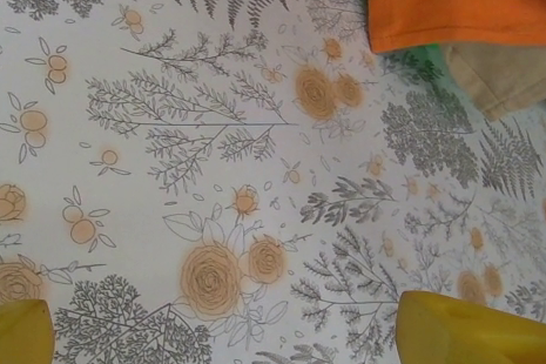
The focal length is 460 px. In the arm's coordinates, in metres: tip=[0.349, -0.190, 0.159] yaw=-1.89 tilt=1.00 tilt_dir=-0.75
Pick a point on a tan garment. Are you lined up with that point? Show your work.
Tan garment: at (509, 72)
Going straight down, the gripper lands at: (48, 336)
Offset right in the image ≈ 0.340 m
Offset up in the image ≈ 0.209 m
Image right, in the arm's axes = (cos(yaw), sin(yaw)) = (cos(-1.89), sin(-1.89)) = (-0.314, -0.949)
Image up, in the arm's axes = (-sin(yaw), cos(yaw)) = (0.949, -0.314)
Move = offset right × image right + offset up × image up = 0.340 × (-0.314, -0.949) + 0.209 × (0.949, -0.314) = (0.092, -0.388) m
Goal = tip + move = (0.349, -0.190) + (0.092, -0.388) = (0.441, -0.578) m
Length of the move = √(0.092² + (-0.388)²) = 0.399 m
Lined up (within 0.02 m)? 0.399 ≥ 0.02, so no
